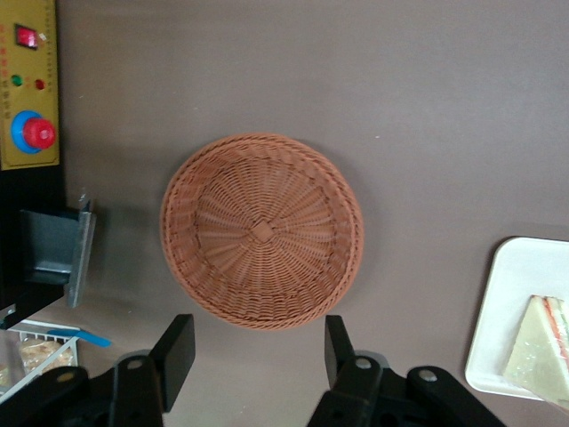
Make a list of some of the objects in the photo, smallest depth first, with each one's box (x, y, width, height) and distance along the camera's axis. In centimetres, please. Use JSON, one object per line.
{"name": "yellow black control box", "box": [0, 0, 60, 171], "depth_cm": 45.8}
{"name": "white plate", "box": [465, 238, 104, 161], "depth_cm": 50.4}
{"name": "wrapped sandwich", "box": [504, 295, 65, 117], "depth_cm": 51.4}
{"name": "round wicker basket", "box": [161, 133, 203, 196], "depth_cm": 52.4}
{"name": "blue plastic stick", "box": [47, 329, 65, 19], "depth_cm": 63.4}
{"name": "white plastic basket", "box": [0, 320, 80, 84], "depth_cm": 64.7}
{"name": "wrapped bread", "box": [20, 339, 54, 35], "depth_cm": 65.8}

